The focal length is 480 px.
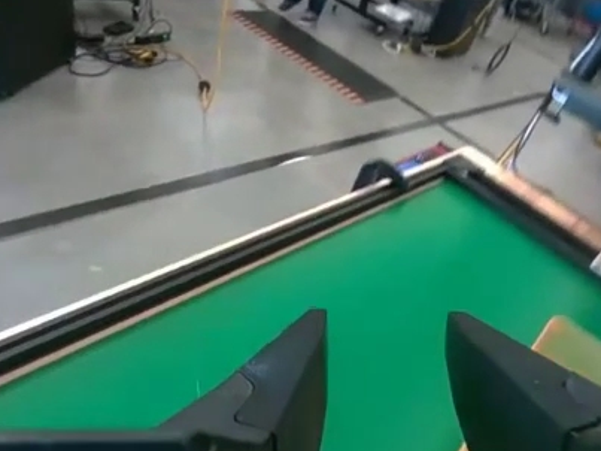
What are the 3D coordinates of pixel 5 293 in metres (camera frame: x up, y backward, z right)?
(-0.196, -1.444, -0.841)

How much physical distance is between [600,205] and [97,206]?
111.43 inches

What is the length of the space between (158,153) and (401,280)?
1.78m

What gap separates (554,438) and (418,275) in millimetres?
565

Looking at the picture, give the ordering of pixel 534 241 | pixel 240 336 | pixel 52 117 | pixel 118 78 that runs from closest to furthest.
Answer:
pixel 240 336 → pixel 534 241 → pixel 52 117 → pixel 118 78

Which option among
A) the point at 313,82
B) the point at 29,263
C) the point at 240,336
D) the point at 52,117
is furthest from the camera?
the point at 313,82

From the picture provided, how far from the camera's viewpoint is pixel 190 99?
2604 millimetres

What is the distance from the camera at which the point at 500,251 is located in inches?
27.55

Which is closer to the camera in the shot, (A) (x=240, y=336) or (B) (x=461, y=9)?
(A) (x=240, y=336)

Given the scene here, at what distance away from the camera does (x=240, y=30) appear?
3.57 metres

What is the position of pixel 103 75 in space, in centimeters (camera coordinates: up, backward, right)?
(75.8, -257.1, -99.1)

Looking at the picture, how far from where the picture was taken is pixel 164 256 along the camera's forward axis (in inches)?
66.73

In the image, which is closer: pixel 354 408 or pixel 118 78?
pixel 354 408

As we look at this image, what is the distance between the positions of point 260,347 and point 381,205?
1.070 ft

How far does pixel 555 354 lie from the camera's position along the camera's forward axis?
1.701 ft

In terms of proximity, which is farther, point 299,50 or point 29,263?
point 299,50

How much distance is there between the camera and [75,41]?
2565 millimetres

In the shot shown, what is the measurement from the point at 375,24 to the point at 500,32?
1.74 metres

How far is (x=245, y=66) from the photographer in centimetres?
310.3

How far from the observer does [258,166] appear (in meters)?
2.27

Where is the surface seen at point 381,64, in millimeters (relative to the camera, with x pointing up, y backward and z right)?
(1249, -3777, 634)

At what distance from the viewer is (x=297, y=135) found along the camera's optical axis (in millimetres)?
2593

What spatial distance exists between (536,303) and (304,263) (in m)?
0.32
